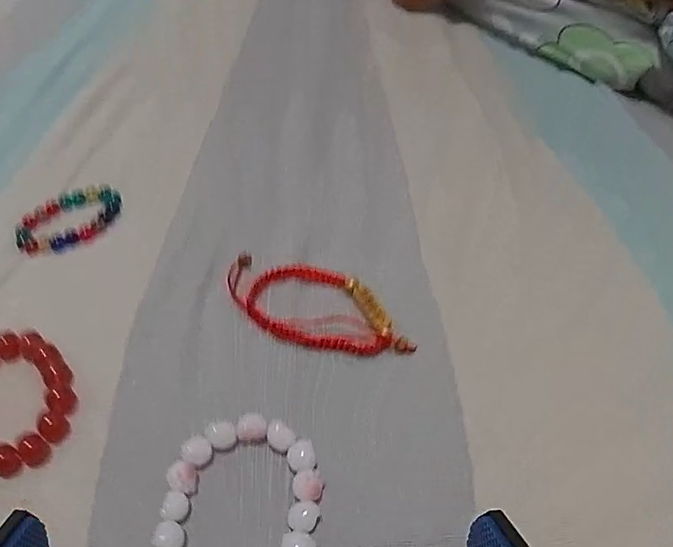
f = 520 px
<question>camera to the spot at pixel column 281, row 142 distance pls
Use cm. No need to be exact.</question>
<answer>Approx. 38 cm.</answer>
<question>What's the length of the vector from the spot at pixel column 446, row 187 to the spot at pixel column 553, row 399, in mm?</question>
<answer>Approx. 166 mm.</answer>
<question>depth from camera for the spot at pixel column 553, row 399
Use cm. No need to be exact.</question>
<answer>Approx. 22 cm.</answer>
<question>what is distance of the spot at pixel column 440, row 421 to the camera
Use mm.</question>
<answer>Approx. 211 mm.</answer>
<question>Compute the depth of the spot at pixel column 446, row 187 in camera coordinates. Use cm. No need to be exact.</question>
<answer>Approx. 34 cm.</answer>
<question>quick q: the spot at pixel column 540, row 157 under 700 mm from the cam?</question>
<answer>Yes.</answer>
